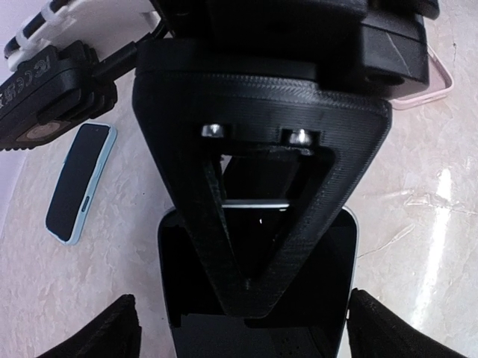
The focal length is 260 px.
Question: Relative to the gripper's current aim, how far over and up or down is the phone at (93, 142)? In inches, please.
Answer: Jog 7.0 inches left and 0.1 inches up.

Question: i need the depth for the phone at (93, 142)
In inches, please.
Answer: Close to 11.2 inches.

